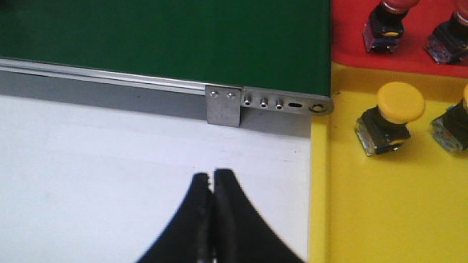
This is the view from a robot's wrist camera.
Shift the hand to face the yellow tray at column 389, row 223: how much over and up or down? No need to be exact. Say it as you would aloud. -> right fifteen centimetres and down fifteen centimetres
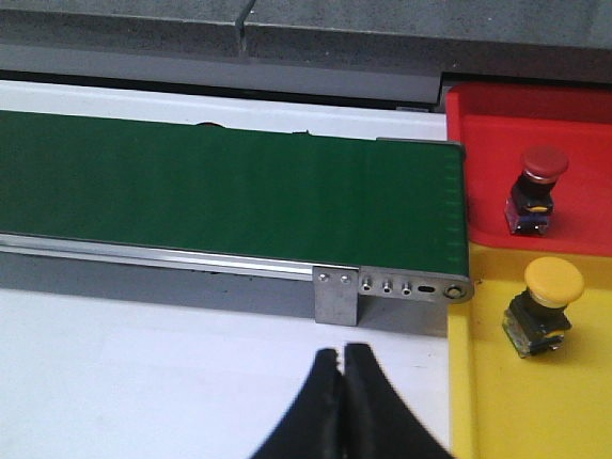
Shift the hand to face the yellow tray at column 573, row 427: how much over and up or down? No need to be exact. Say it as you would aloud. -> right fifteen centimetres and down seventeen centimetres
